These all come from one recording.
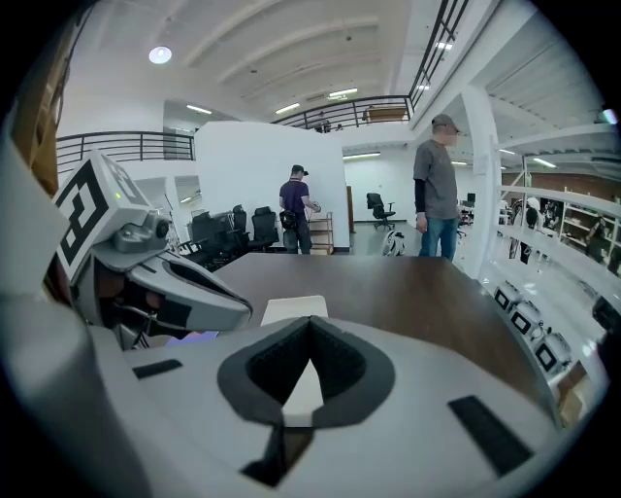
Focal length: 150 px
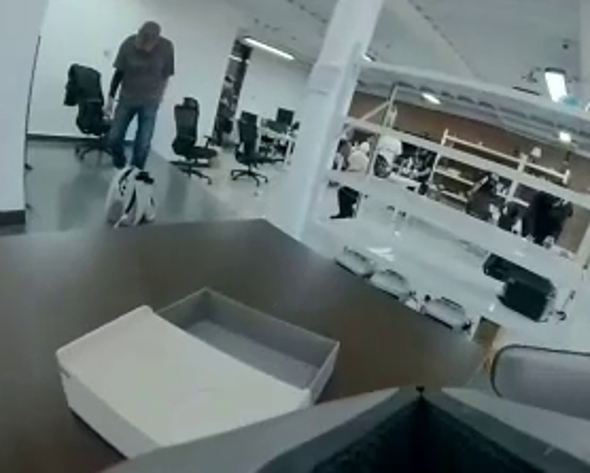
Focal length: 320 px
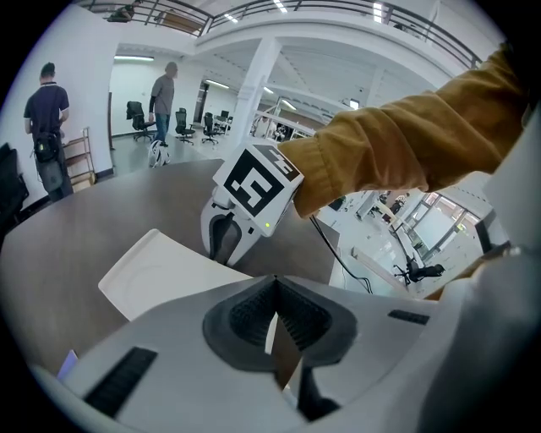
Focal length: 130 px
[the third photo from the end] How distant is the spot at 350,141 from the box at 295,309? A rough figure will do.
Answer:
4.4 m
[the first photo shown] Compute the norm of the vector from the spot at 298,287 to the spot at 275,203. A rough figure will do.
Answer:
2.8 m
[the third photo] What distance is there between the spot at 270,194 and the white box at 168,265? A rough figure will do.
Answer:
0.2 m
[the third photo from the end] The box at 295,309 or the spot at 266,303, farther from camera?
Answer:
the spot at 266,303
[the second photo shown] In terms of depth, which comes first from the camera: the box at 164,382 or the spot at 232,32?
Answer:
the box at 164,382
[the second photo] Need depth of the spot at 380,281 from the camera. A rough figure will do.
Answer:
2.4 m
